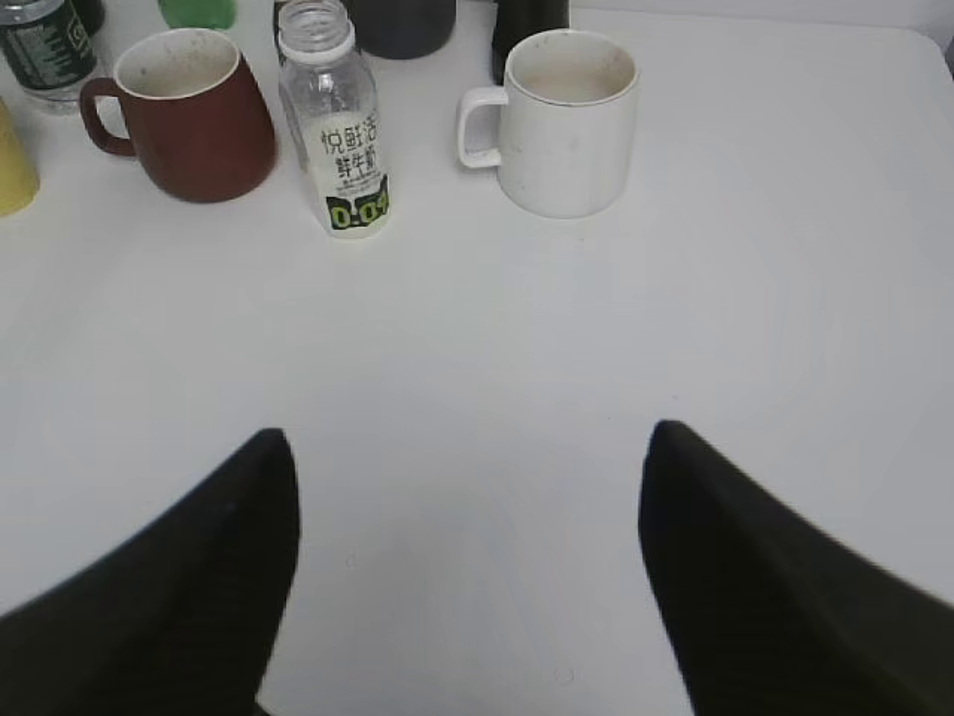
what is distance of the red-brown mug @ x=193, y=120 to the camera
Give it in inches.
Somewhere near 17.3 in.
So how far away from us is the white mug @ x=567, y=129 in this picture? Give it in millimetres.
430 mm, roughly.
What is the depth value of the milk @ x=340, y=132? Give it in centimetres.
It's roughly 40.4 cm from the lens.
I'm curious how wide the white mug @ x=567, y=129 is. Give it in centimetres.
roughly 10.8 cm
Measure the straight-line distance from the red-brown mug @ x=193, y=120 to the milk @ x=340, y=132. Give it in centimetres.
~10.2 cm
